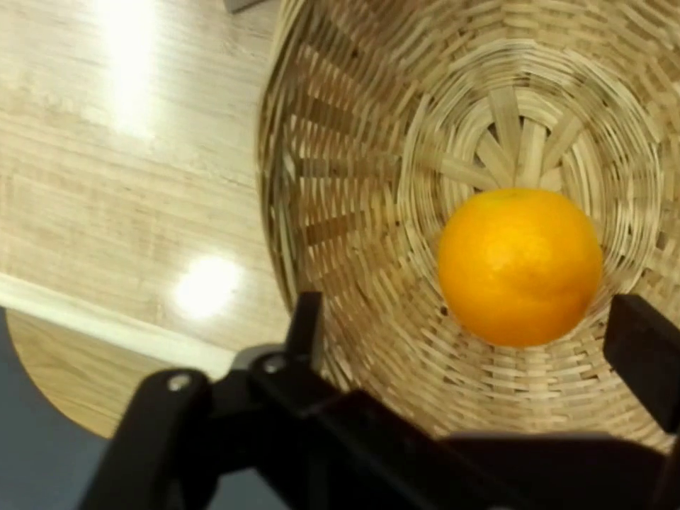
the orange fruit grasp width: 0.054 meters
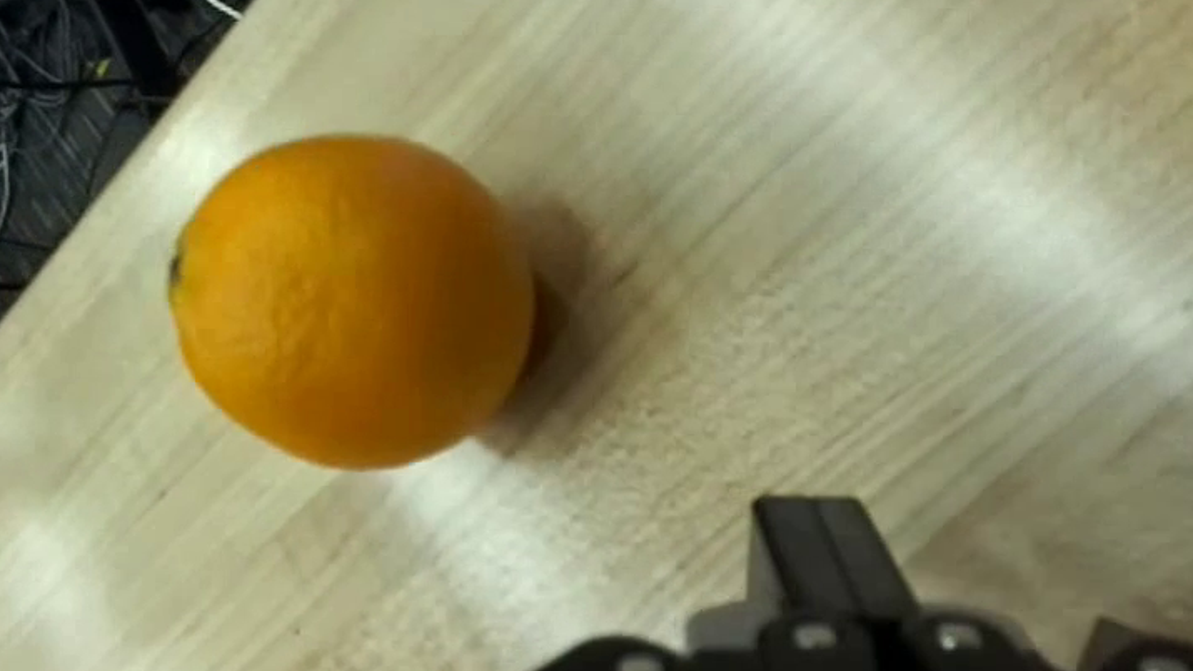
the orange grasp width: 0.057 meters
